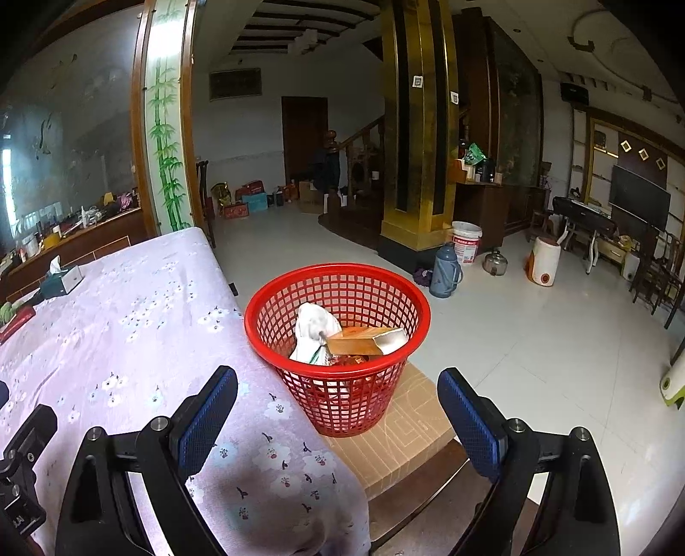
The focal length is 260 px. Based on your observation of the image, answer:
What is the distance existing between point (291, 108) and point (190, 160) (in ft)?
13.464

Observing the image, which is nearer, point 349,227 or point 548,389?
point 548,389

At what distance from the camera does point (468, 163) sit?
176.3 cm

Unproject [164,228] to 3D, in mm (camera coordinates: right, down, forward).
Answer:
(-926, -357, 1151)

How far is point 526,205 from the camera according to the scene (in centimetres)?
305.6

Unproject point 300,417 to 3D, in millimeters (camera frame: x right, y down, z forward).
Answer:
(-31, 102, 201)

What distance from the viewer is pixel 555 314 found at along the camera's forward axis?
59.63 inches

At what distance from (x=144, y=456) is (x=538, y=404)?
145.3 cm

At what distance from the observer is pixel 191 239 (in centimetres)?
65.0

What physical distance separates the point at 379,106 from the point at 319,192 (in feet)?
9.717

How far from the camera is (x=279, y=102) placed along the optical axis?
12.373ft

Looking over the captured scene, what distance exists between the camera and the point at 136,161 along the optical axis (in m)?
0.818

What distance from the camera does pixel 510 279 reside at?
199.2cm

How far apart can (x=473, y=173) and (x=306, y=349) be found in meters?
2.198

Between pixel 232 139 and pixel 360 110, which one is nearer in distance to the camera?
pixel 232 139

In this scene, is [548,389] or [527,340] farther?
[527,340]

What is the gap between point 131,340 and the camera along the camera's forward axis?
0.282m

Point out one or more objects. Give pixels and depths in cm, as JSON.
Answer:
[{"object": "brown carton", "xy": [360, 340], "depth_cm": 30.0}, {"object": "red basket", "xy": [300, 278], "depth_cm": 36.4}, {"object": "cardboard box", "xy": [407, 428], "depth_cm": 33.8}]
